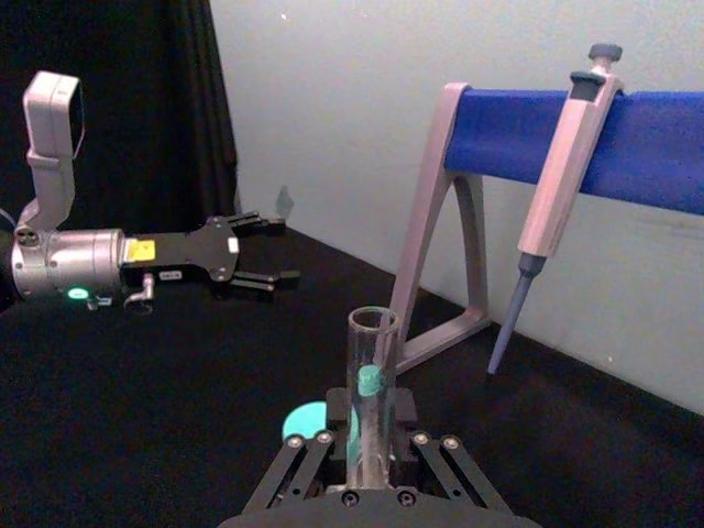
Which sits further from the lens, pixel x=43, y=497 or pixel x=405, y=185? Pixel x=405, y=185 is more distant.
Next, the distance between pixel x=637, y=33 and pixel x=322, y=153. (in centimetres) Somewhere around 47.4 centimetres.
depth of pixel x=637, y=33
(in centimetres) Its depth is about 34.7 centimetres.
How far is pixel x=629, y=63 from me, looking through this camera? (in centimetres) The depth is 35.6 centimetres.
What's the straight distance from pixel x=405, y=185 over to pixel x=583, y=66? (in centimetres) Approximately 26.5 centimetres.
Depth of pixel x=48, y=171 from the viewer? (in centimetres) 29.0 centimetres or so.
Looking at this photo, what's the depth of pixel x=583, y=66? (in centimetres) Depth: 38.4 centimetres.
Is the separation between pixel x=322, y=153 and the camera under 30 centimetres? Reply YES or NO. NO.
